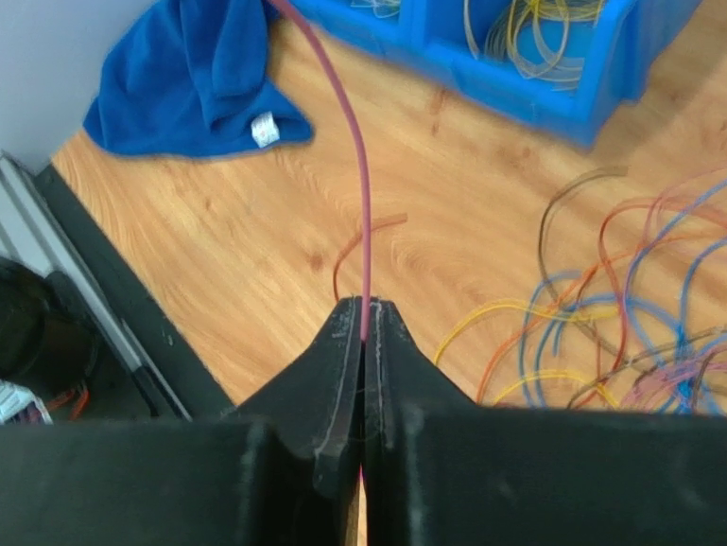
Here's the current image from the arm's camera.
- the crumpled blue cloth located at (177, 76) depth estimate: 600 mm
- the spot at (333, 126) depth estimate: 526 mm
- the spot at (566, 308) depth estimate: 391 mm
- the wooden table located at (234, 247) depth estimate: 508 mm
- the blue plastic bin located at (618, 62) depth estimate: 383 mm
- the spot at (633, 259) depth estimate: 388 mm
